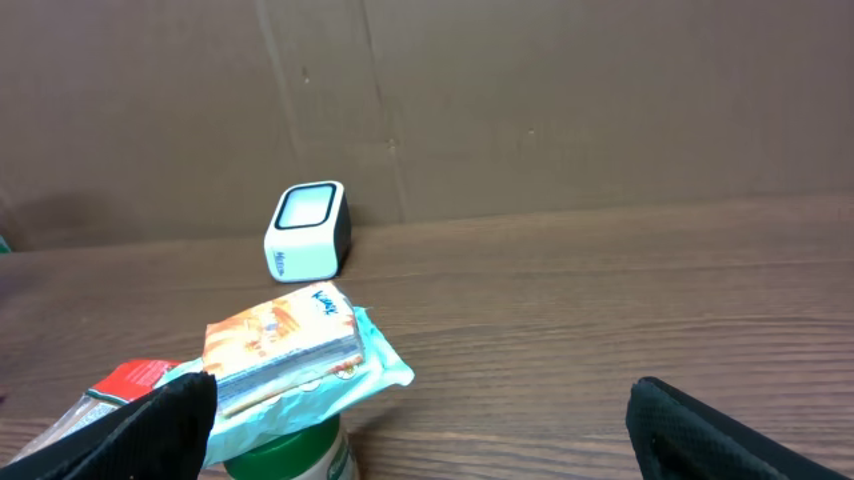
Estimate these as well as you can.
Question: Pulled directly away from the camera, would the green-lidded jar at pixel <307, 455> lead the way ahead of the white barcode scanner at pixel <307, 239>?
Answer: no

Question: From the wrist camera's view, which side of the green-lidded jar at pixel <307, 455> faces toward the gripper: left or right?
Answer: right

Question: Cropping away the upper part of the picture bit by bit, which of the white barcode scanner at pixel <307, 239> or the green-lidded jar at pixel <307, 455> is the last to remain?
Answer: the green-lidded jar

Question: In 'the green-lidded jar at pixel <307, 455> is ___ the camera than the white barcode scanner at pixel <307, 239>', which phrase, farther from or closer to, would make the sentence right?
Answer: closer to

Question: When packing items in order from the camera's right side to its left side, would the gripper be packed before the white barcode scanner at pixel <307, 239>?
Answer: yes

